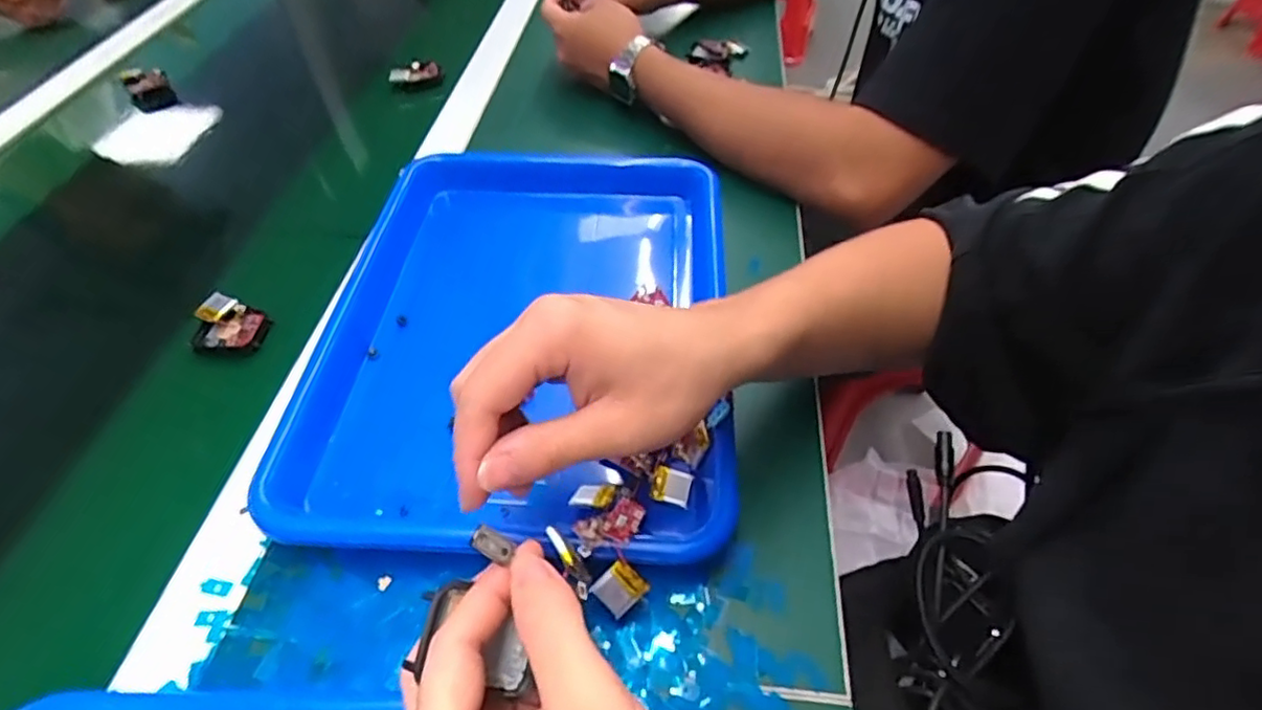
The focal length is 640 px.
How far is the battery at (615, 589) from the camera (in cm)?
30.4
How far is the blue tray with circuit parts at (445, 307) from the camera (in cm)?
43.1
